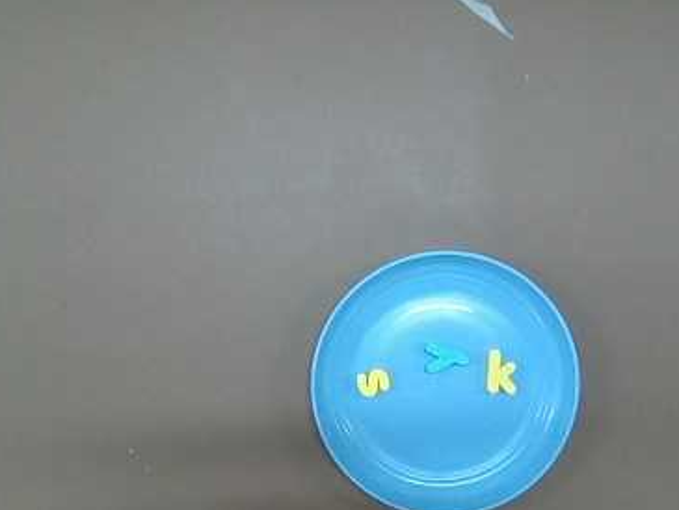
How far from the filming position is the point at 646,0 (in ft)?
1.832

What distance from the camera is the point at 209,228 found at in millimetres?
554

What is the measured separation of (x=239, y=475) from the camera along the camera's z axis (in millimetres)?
546

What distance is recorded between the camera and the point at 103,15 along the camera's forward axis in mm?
560

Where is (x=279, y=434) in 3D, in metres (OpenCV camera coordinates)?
(-0.046, 0.139, 0.547)

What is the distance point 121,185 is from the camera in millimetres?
555

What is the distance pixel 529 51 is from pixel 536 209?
11.9 centimetres

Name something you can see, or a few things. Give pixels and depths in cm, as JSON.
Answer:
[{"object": "filled blue plate", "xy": [447, 464], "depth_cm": 53.7}]

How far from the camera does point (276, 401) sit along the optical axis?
1.798 feet

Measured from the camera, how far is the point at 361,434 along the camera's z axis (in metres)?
0.535

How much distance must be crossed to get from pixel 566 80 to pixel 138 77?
1.060 ft

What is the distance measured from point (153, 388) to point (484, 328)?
0.257 m

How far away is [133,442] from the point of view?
0.547 m

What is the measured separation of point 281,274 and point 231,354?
7.2 cm

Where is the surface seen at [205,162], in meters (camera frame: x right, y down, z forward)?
(-0.102, -0.069, 0.555)
